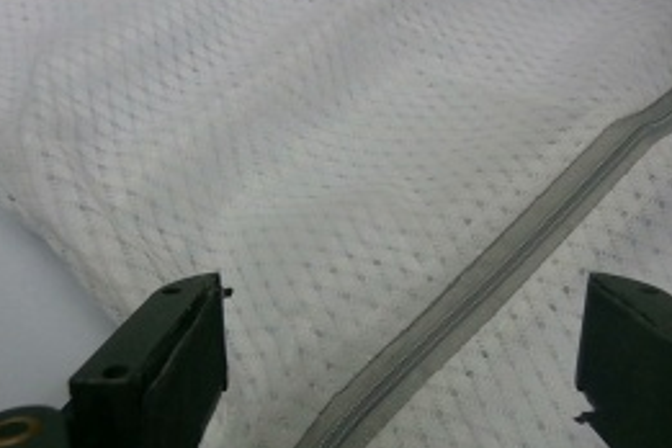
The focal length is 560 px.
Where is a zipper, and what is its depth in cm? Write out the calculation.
Position in the image: (415, 354)
Edge pixels: (472, 263), (507, 297)
Span in the image = sqrt((507 - 472)^2 + (297 - 263)^2) = 49 px
Actual span: about 1.3 cm
Distance from the camera = focal length * actual span / span in the image = 560 * 1.3 / 49 = 14.9 cm
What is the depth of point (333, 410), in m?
0.131
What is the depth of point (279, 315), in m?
0.144
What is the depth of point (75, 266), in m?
0.151
